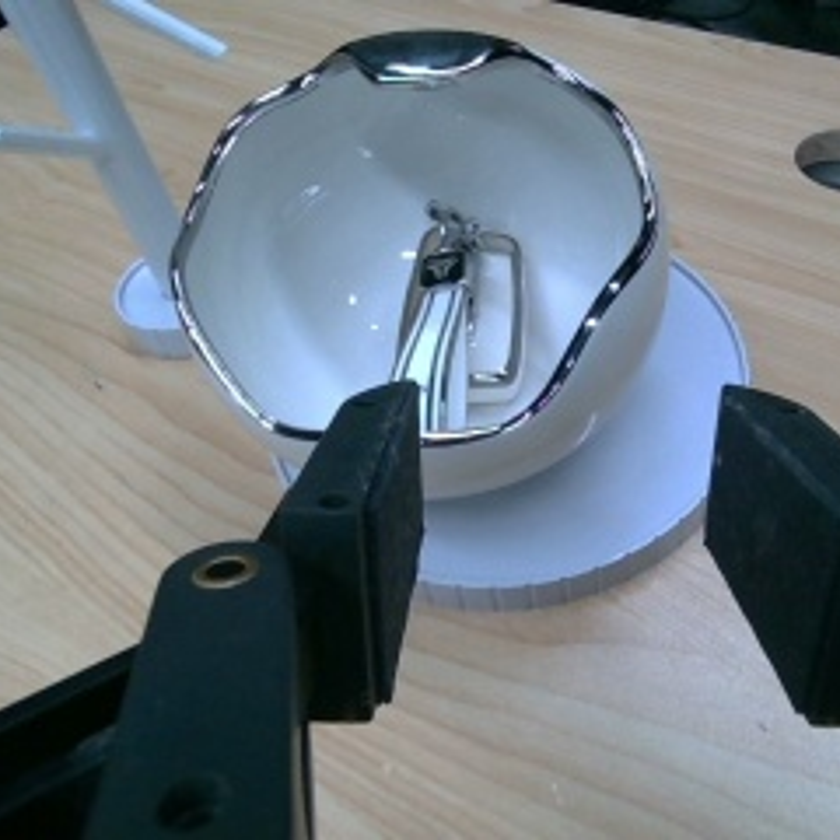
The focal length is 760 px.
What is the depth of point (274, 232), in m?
0.248
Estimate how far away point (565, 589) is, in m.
0.222
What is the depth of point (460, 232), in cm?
26.0
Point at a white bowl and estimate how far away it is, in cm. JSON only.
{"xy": [442, 117], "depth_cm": 25.1}
